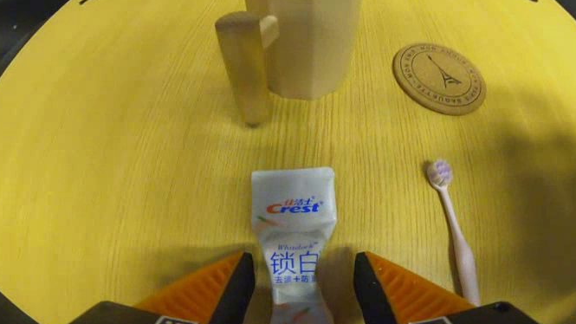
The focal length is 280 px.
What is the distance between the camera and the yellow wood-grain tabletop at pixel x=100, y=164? Looks like 8.0 inches.
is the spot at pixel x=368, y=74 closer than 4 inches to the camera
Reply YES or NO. NO
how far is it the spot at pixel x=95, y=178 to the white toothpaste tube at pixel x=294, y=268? It's about 7.2 inches.
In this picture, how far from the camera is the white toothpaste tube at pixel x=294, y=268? 5.8 inches.
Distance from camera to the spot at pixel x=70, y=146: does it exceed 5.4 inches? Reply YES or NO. YES
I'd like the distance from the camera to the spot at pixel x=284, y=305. I'd estimate 5.3 inches.
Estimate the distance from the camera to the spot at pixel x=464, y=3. Its depth is about 10.7 inches.
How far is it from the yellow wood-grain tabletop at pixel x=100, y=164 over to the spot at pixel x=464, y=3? ~19.3 inches
